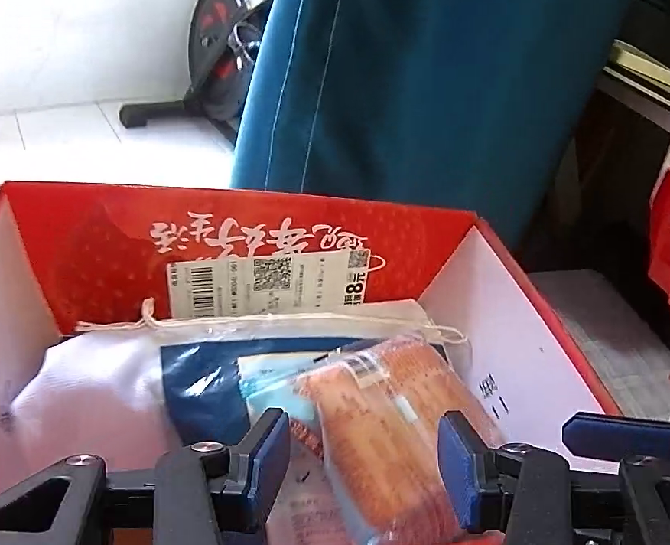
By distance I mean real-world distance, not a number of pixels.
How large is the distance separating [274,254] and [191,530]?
0.287 metres

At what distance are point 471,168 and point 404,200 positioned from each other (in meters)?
0.068

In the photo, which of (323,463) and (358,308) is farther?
(358,308)

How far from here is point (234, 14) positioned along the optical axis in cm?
150.8

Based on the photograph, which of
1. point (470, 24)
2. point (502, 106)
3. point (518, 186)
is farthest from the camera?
point (518, 186)

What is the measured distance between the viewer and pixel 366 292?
0.393m

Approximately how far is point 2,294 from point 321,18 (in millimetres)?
287

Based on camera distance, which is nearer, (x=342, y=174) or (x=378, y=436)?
(x=378, y=436)

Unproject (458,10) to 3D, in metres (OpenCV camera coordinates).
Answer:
(0.095, -0.207, 0.410)

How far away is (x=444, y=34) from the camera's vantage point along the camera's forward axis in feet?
1.385

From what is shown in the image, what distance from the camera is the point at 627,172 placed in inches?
29.25

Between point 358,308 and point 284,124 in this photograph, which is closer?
point 358,308

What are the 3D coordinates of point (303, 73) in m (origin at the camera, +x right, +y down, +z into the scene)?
(-0.025, -0.152, 0.420)

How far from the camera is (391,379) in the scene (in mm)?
264

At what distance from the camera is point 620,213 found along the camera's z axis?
809mm

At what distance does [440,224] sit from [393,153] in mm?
135

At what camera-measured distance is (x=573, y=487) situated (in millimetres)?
92

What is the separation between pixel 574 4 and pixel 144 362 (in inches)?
16.01

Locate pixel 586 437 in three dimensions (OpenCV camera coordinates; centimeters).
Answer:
(9.8, 6.5, 20.3)

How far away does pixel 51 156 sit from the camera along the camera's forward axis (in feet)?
4.994

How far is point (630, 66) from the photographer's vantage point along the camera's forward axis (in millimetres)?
464

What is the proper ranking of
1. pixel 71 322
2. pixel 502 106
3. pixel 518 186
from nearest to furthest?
pixel 71 322 < pixel 502 106 < pixel 518 186

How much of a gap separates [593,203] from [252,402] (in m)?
0.768
